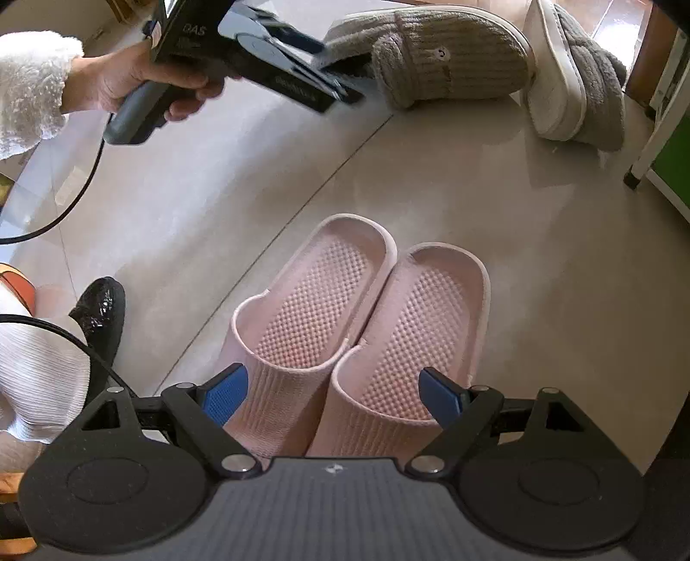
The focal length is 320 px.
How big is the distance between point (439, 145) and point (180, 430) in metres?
0.318

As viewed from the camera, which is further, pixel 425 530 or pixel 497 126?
pixel 497 126

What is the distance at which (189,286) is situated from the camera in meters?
0.331

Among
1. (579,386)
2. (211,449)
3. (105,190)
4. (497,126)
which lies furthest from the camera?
(105,190)

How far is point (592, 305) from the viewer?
21.5cm

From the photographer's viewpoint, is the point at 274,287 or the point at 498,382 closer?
the point at 498,382

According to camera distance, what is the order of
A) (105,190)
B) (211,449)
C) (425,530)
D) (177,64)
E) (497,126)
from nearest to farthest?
(425,530) → (211,449) → (177,64) → (497,126) → (105,190)

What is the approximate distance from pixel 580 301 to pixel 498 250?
0.286 ft

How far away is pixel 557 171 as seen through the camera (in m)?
0.250

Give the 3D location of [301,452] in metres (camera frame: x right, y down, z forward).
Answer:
(-0.024, 0.117, 0.223)

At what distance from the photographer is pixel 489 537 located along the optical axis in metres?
0.036

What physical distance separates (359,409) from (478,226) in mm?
183

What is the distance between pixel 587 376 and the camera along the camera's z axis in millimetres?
202

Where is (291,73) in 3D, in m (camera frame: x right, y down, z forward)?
(-0.027, -0.140, 0.172)

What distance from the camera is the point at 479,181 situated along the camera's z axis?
0.881 feet

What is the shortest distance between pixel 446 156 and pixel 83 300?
0.468 meters

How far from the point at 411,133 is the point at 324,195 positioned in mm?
113

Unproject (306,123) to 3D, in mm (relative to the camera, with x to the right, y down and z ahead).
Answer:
(-30, -196, 340)

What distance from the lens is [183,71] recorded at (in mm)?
167

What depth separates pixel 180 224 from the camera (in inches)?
14.11

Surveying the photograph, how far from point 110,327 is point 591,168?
570 millimetres

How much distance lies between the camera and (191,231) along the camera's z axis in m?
0.350

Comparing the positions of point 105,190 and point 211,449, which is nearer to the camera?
point 211,449
